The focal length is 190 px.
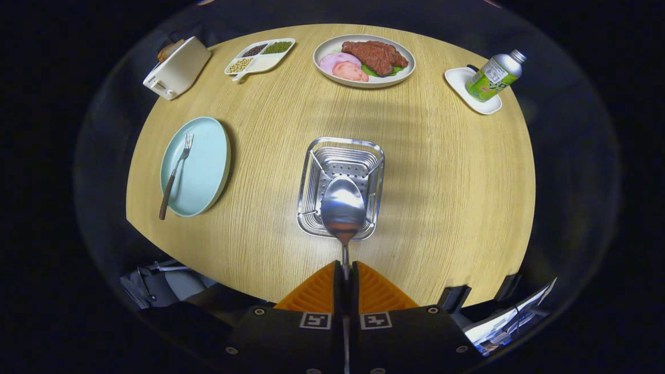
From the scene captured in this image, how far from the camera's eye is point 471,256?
9.46 inches

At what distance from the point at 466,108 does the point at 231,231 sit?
0.52 m

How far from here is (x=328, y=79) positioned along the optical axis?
29.5 centimetres

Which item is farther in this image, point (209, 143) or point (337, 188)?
point (209, 143)

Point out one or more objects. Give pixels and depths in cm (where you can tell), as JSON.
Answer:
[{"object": "spoon", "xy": [342, 207], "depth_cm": 15.9}, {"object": "green-labelled metal bottle", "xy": [495, 76]}, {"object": "fork", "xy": [166, 194]}, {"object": "wooden table", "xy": [445, 192], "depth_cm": 25.6}, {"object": "cream toaster", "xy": [177, 68]}, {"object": "white platter", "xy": [364, 60], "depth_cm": 27.2}]

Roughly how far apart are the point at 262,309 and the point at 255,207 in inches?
9.64

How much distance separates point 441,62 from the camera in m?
0.28

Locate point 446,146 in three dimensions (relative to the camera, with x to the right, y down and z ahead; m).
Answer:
(0.188, -0.079, 0.262)

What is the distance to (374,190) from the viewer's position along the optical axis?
26.6cm

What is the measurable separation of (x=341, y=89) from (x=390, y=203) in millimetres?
238

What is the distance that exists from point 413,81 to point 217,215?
472 mm

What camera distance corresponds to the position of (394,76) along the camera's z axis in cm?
27.9

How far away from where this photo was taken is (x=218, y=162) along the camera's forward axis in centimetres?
29.2

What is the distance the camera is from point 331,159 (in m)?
0.28

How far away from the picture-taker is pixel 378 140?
0.28 m

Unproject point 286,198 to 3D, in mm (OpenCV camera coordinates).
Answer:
(-72, 21, 284)

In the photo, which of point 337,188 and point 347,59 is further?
point 347,59
